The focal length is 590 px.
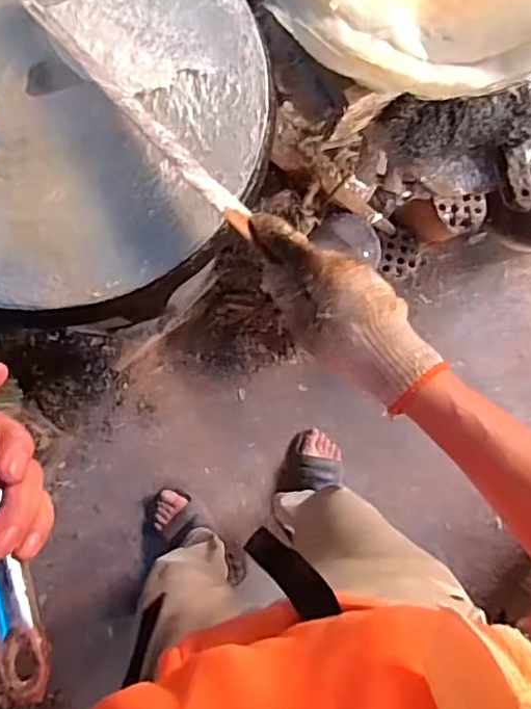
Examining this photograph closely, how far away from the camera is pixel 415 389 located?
39.5 centimetres

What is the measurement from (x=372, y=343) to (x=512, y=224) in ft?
3.371

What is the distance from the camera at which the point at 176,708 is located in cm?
30.9

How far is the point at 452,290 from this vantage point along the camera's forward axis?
1371 mm

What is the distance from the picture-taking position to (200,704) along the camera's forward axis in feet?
1.006

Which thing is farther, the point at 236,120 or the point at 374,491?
the point at 374,491

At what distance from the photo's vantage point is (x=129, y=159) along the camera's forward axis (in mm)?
464

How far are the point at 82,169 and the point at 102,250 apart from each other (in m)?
0.068

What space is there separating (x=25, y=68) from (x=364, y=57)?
0.309 meters

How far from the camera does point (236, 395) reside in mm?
1312

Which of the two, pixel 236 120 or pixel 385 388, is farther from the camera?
pixel 236 120

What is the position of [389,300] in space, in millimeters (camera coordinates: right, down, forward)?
(86, -40, 420)

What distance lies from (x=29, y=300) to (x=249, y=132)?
0.230 metres

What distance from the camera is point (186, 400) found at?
1301mm

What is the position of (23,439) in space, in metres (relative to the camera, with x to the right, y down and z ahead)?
(-0.124, 0.042, 0.300)

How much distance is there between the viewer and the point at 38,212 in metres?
0.457

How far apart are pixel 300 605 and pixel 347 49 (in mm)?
481

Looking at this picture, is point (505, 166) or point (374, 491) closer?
point (505, 166)

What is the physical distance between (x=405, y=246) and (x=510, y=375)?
50.9cm

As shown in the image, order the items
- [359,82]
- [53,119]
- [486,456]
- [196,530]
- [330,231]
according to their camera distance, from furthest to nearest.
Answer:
[196,530]
[330,231]
[359,82]
[53,119]
[486,456]

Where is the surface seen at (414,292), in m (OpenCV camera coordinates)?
(0.331, -0.145, 1.345)

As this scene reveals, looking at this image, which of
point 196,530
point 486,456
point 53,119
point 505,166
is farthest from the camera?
point 196,530

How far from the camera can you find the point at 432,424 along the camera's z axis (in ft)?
1.303
